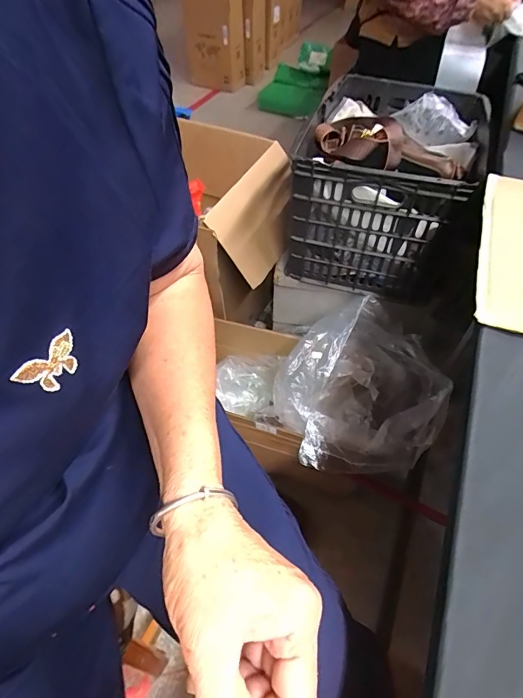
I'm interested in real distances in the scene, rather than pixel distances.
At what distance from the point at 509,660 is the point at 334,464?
0.435m

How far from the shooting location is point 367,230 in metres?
0.755

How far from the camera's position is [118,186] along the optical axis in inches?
7.13

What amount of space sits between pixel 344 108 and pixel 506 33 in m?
0.516

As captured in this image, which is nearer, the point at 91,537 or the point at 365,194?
the point at 91,537

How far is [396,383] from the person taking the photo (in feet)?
2.695

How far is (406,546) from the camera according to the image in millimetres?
965

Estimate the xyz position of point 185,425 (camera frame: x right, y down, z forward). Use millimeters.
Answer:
(-49, 49, 254)

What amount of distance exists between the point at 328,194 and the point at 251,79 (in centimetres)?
221.8

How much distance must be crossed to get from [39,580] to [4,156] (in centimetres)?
24.6

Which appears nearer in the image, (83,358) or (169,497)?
(83,358)

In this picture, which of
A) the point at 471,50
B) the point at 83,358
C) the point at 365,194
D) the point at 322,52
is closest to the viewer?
the point at 83,358

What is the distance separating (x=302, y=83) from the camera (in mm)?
2174

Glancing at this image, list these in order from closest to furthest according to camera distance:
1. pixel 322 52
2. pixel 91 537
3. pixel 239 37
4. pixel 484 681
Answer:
pixel 484 681
pixel 91 537
pixel 322 52
pixel 239 37

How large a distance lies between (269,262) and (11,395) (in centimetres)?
78.2

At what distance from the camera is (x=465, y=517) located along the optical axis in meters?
0.285

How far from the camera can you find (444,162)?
0.696 metres

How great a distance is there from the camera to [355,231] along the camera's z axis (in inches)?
30.20

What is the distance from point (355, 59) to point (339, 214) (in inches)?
32.12

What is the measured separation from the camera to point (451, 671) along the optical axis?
22.9cm

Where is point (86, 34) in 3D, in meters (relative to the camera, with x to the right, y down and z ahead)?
(-0.067, -0.121, 0.151)

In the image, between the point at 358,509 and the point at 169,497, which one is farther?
the point at 358,509

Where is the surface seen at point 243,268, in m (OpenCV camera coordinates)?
(-0.039, -0.179, 0.870)
